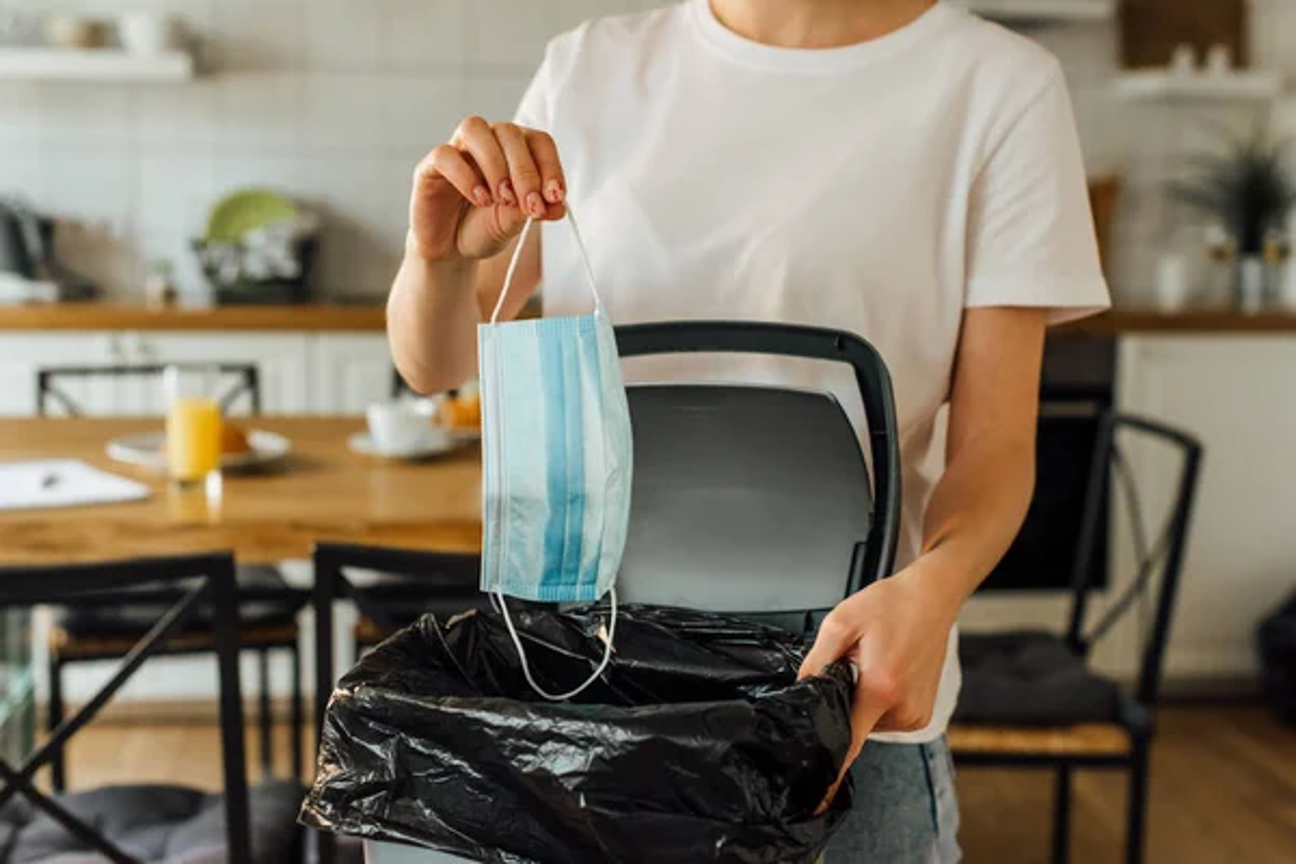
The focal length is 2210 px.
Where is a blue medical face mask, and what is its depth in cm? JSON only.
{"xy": [556, 456], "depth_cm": 142.7}
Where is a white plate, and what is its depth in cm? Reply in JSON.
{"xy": [227, 461], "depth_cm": 260.3}
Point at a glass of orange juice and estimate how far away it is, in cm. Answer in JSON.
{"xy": [191, 424], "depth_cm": 251.8}
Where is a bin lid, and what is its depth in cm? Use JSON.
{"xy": [744, 500], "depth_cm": 162.1}
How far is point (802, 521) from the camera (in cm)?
160.8
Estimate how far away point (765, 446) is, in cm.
161.5
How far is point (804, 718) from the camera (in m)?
1.341
